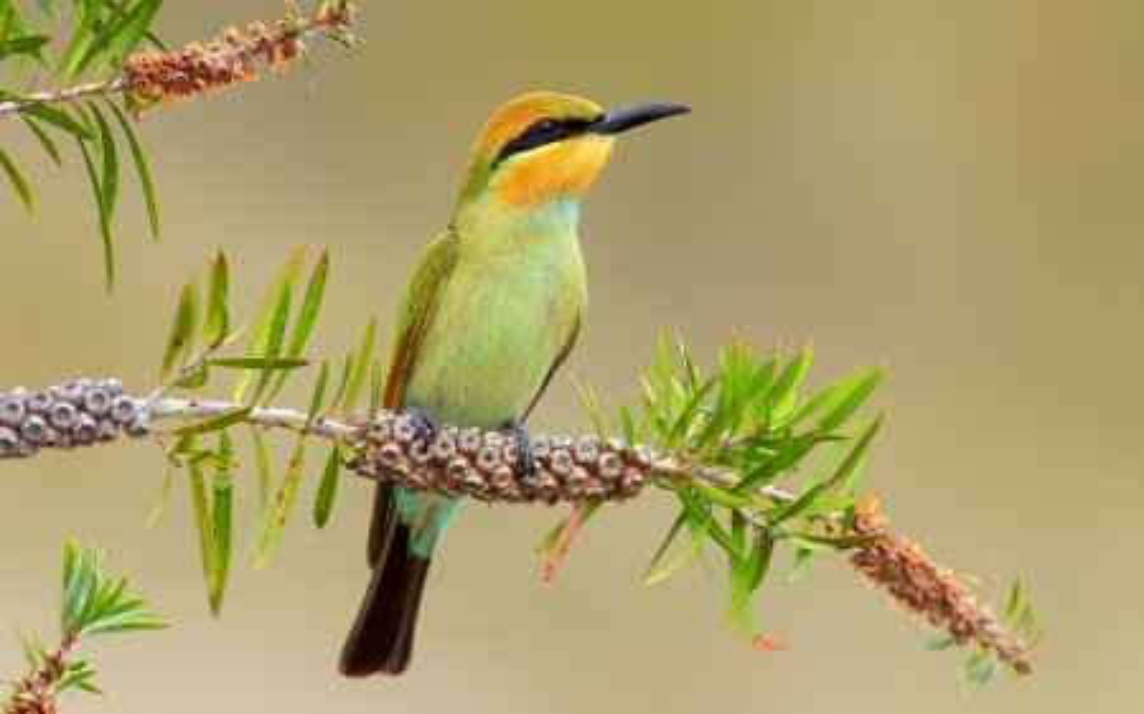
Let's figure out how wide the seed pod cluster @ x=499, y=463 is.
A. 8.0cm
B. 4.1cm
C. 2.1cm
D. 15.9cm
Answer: C
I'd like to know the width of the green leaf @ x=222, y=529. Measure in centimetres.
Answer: 0.6cm
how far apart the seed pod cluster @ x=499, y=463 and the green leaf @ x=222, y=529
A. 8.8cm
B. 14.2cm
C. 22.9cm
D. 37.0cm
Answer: A
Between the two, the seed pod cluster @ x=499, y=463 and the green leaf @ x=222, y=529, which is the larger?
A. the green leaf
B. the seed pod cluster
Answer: B
